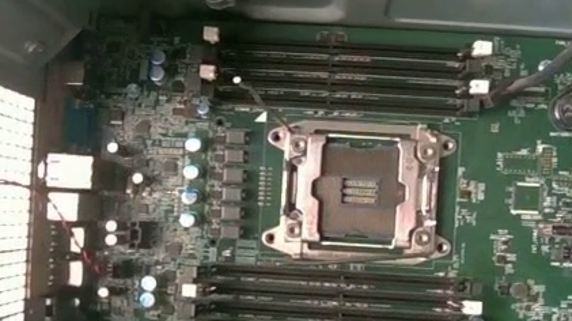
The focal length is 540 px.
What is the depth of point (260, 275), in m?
0.296
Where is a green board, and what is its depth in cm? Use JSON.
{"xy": [529, 189], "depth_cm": 29.7}
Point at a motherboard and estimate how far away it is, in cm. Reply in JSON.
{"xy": [326, 211], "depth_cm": 29.6}
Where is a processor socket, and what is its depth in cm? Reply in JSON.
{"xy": [359, 180], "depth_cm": 29.6}
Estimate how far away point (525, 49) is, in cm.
29.7
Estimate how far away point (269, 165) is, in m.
0.300
